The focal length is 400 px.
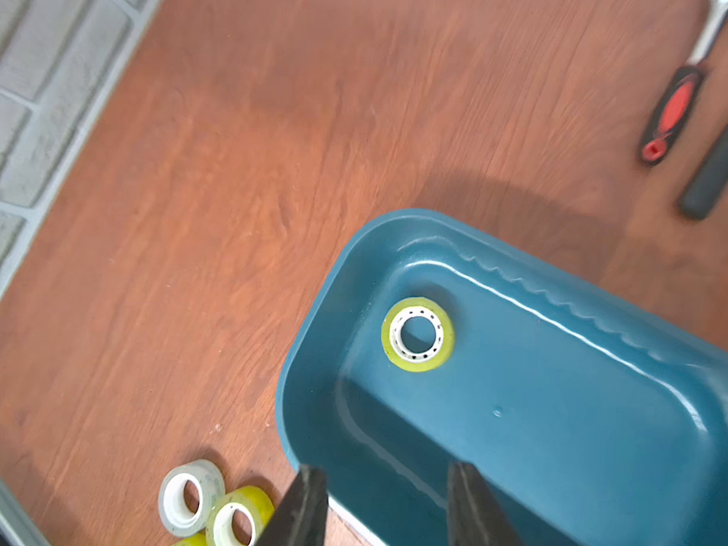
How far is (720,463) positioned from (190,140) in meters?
0.463

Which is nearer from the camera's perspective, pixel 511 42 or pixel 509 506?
pixel 509 506

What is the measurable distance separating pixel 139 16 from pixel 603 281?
0.577 m

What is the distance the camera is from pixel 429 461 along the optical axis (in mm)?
267

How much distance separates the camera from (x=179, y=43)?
425 millimetres

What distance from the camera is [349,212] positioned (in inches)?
12.77

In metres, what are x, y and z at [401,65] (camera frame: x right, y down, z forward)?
(0.033, -0.164, 0.332)

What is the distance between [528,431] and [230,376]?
233 millimetres

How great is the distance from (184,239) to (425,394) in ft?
0.837

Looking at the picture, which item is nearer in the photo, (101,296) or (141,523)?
(141,523)

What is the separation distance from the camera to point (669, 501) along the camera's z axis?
21.3cm

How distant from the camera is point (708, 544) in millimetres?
189

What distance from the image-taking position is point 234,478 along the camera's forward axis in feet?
1.056

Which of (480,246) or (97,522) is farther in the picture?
(97,522)

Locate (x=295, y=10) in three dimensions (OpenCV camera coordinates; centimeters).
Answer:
(-6.3, -23.3, 38.1)

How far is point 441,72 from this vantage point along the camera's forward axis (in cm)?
31.8

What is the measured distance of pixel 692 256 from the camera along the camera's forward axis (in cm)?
23.6

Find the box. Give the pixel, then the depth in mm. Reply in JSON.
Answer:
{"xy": [639, 468], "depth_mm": 222}
